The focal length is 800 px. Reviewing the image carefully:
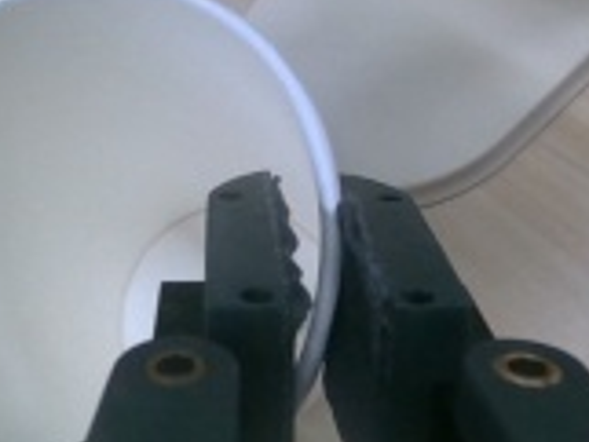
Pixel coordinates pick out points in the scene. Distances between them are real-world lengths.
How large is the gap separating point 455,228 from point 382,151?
3.0 cm

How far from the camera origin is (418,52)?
9.44 inches

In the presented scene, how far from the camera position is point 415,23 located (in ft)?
0.80

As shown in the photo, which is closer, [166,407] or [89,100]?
[166,407]

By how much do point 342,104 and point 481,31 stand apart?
46mm

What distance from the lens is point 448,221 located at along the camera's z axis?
22.7 cm

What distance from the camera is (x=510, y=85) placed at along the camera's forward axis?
22.6 centimetres

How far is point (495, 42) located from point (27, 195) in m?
0.14

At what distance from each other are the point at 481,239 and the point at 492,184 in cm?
1.7

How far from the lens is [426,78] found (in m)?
0.24

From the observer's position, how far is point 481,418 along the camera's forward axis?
0.07 metres

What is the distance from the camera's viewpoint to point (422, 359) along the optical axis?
0.08m

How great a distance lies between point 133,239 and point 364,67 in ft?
0.34

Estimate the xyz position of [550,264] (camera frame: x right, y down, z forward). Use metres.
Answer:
(0.067, 0.011, 0.215)

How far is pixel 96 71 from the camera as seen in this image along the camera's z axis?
0.14 m

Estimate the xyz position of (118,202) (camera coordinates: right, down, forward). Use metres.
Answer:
(-0.038, -0.004, 0.167)

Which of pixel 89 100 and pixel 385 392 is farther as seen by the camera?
pixel 89 100

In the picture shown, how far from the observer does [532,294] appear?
21.2cm

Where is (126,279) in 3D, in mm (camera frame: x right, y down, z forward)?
(-38, 13, 175)

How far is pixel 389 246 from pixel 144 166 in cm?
8.7
